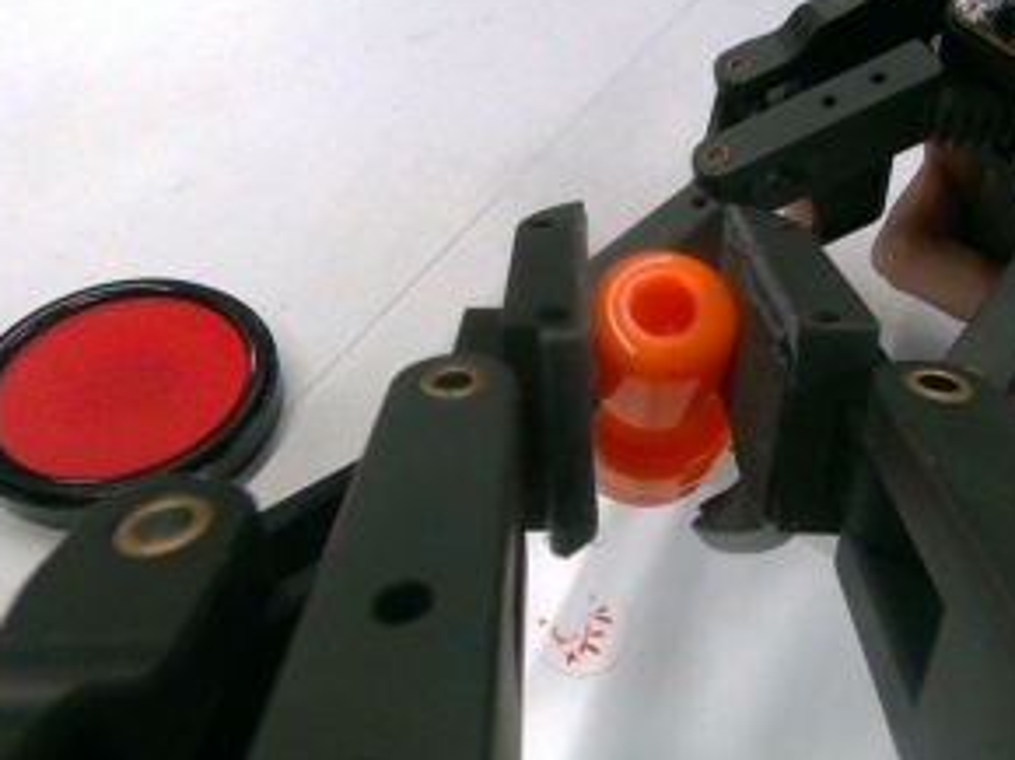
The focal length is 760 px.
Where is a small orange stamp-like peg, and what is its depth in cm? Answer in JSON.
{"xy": [659, 299], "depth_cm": 9.8}
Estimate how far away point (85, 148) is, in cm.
25.1
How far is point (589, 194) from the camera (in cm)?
27.7
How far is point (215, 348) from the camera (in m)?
0.193
